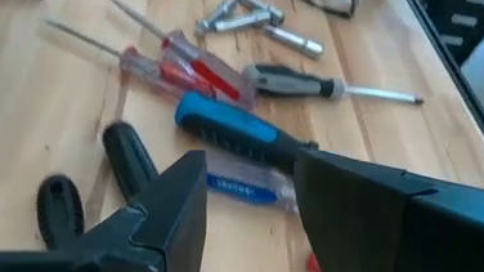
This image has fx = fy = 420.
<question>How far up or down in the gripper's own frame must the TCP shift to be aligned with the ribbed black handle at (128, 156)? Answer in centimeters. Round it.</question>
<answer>down 9</answer>
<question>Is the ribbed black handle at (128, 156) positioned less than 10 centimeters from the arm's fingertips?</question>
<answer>no</answer>
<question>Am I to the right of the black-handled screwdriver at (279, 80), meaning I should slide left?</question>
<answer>no</answer>
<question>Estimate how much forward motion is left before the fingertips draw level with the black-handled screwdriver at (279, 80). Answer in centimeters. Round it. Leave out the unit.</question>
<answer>28</answer>
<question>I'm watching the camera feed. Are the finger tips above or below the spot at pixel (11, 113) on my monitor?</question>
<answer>below</answer>
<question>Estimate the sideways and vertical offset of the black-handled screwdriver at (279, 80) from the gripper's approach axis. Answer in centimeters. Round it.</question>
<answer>right 5, down 6</answer>
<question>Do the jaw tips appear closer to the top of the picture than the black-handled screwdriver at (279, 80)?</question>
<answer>no</answer>
